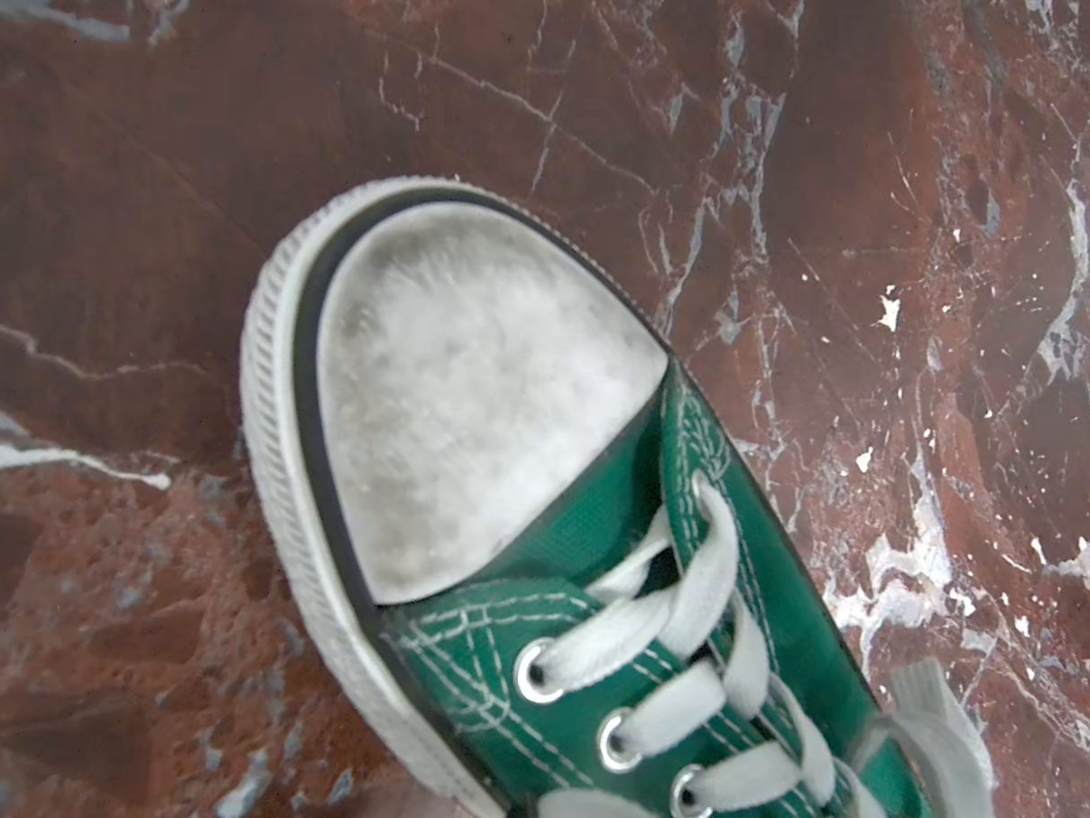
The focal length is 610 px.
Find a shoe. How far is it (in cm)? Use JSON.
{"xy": [579, 641], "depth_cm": 9.4}
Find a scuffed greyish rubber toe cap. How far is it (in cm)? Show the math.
Location: (489, 367)
Edges: (337, 489), (570, 256)
Apparent span = √((570 − 337)² + (489 − 256)²) = 330 px
Physical span ≈ 5.5 cm
Depth = focal length × physical span ÷ apparent span = 610 × 5.5 ÷ 330 = 10.2 cm
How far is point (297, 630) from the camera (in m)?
0.12
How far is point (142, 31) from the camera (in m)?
0.12
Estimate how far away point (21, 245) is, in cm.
10.6
